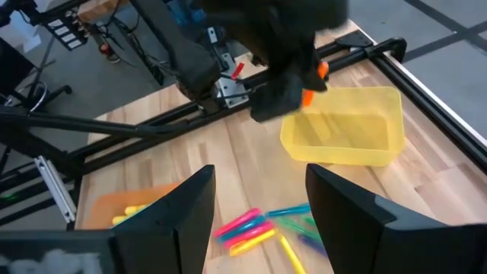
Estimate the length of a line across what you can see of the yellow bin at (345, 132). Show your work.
Actual size ≈ 13.9 cm
Edge pixels: (342, 88), (342, 164)
Apparent size = 164 − 88 = 76 px
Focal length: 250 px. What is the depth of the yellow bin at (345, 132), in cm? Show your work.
Depth = focal length × actual size / apparent size = 250 × 13.9 / 76 = 45.7 cm
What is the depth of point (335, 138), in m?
0.462
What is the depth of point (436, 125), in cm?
42.1
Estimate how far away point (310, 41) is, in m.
0.271
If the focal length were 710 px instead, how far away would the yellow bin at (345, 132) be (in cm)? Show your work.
Depth = focal length × actual size / apparent size = 710 × 13.9 / 76 = 129.9 cm
